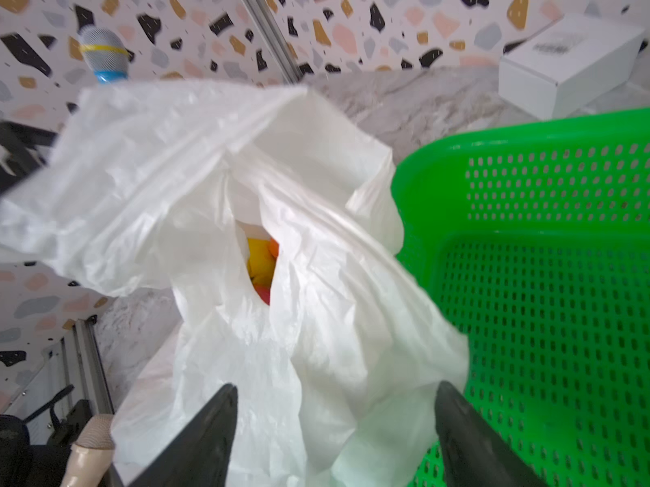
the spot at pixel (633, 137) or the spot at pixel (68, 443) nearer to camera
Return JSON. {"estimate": "spot at pixel (633, 137)"}
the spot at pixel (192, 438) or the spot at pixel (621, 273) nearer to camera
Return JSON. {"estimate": "spot at pixel (192, 438)"}
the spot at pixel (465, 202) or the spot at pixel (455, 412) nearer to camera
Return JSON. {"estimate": "spot at pixel (455, 412)"}
